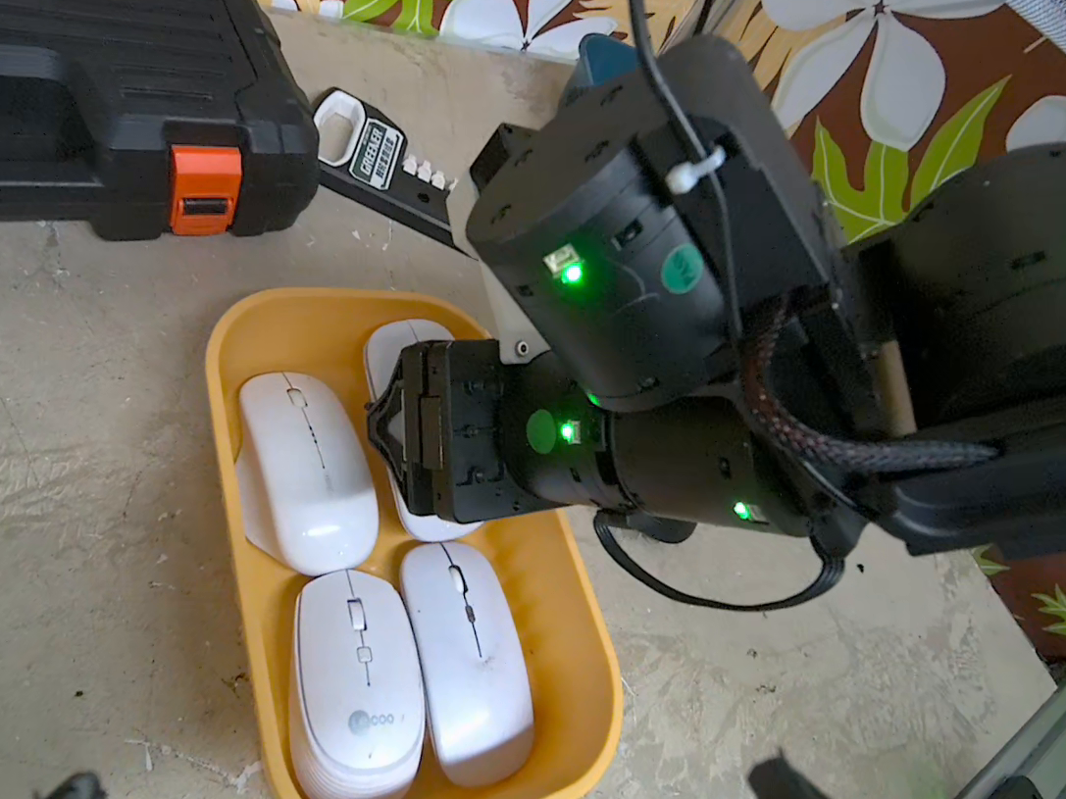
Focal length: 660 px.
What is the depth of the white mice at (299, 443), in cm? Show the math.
Physical size ≈ 10.4 cm
Edges: (289, 373), (319, 573)
Apparent size = √((319 - 289)² + (573 - 373)²) = 202 px
Depth = focal length · physical size / apparent size = 660 · 10.4 / 202 = 34.0 cm
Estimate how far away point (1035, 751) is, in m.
0.499
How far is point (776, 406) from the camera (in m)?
0.146
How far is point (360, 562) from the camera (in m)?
0.332
